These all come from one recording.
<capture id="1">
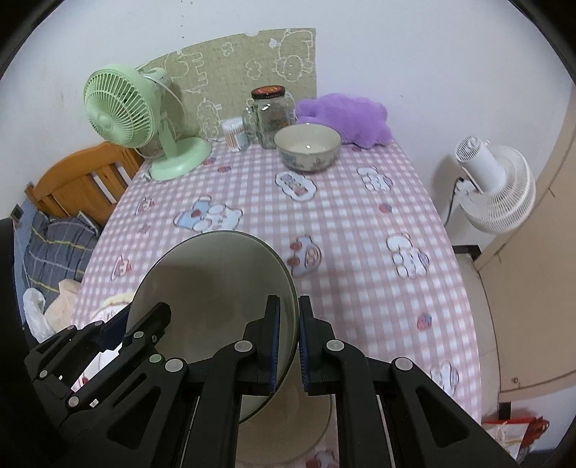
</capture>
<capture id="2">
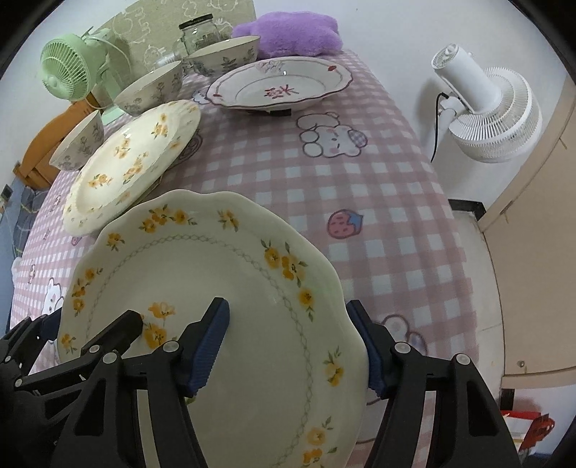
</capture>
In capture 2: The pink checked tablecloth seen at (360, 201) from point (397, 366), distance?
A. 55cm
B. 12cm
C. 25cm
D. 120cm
B
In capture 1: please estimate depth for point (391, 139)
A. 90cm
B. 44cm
B
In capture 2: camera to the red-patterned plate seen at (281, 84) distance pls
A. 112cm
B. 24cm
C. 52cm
B
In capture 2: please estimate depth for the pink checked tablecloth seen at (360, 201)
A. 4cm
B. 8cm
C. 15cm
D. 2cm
C
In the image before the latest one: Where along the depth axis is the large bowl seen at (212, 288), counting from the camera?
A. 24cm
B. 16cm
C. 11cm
B
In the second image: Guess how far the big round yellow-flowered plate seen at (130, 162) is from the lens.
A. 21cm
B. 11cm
A
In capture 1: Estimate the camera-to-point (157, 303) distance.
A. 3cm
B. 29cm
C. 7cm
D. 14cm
D
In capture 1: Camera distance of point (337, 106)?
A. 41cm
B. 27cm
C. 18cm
A
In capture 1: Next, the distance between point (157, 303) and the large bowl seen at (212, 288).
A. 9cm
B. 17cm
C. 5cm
C
